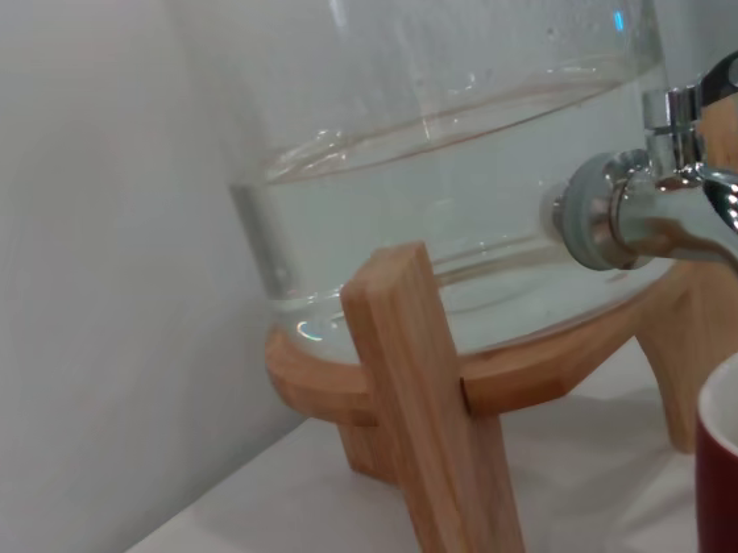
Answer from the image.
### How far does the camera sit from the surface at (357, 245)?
Its depth is about 22.6 cm.

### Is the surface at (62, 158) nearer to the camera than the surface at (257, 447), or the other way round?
The surface at (62, 158), I think.

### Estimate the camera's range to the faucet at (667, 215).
20.1 cm.

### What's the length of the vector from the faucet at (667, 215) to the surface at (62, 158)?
They're about 26.6 cm apart.

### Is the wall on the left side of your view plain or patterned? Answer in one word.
Plain

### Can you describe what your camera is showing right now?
A clear dispenser partly filled with clear liquid sits on a wooden stand on a white surface, with a shiny metal tap on its side and part of a red cup at the right edge.

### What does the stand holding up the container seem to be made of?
Light brown wood

